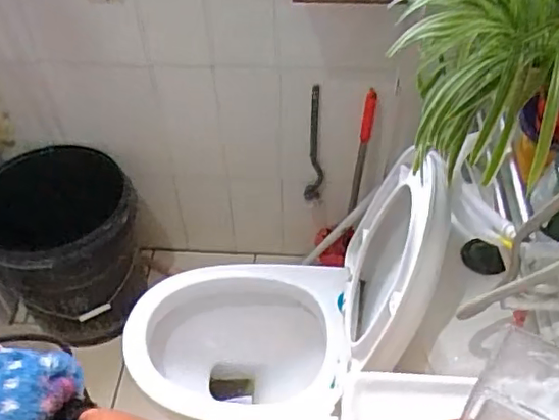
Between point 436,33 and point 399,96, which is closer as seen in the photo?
point 436,33

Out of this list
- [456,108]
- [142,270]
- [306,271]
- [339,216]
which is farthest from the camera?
[142,270]

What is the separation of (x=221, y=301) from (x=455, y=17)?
31.73 inches

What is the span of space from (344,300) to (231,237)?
68.2cm

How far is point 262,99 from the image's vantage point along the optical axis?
1.466 m

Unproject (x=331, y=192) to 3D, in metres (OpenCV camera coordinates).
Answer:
(0.134, -0.045, 1.586)

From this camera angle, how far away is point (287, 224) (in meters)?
1.715

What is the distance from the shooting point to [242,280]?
1277 millimetres

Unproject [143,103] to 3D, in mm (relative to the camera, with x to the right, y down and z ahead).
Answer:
(-341, -265, 1525)

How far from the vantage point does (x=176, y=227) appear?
1.814m

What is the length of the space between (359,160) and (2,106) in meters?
0.912

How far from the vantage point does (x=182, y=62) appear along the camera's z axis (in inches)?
56.58

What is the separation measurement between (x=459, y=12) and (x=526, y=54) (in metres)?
0.108

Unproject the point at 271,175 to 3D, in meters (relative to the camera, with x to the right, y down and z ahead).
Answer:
(-0.020, -0.090, 1.597)

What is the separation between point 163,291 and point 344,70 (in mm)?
613

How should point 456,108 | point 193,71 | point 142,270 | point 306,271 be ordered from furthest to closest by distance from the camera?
point 142,270 > point 193,71 > point 306,271 > point 456,108

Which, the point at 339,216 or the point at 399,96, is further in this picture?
the point at 339,216

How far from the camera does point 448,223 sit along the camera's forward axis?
0.860 metres

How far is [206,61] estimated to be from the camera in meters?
1.420

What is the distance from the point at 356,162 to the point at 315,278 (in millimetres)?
394

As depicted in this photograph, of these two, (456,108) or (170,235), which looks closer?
(456,108)

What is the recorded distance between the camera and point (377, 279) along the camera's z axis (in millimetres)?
1103

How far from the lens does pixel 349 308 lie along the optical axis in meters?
1.177
